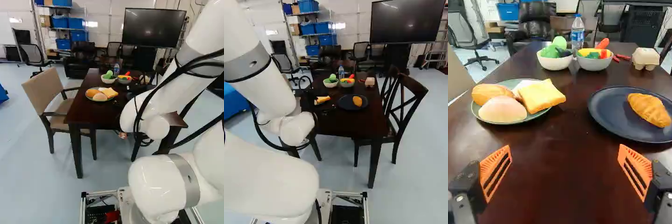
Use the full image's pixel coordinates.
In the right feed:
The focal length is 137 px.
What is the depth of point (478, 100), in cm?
39.0
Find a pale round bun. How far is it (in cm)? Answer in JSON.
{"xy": [503, 109], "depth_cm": 32.7}
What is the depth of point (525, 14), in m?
2.452
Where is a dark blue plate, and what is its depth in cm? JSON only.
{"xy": [605, 118], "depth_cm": 37.1}
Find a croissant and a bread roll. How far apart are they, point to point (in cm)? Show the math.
Croissant: at (649, 109), depth ≈ 35.4 cm
Bread roll: at (491, 92), depth ≈ 38.1 cm
Offset in the image plane ≈ 42.8 cm
Depth offset = 38.1 - 35.4 = 2.7 cm
Straight-line distance = √(offset in the image plane² + depth offset²) = √(42.8² + 2.7²) = 42.9 cm
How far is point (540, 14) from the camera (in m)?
2.399
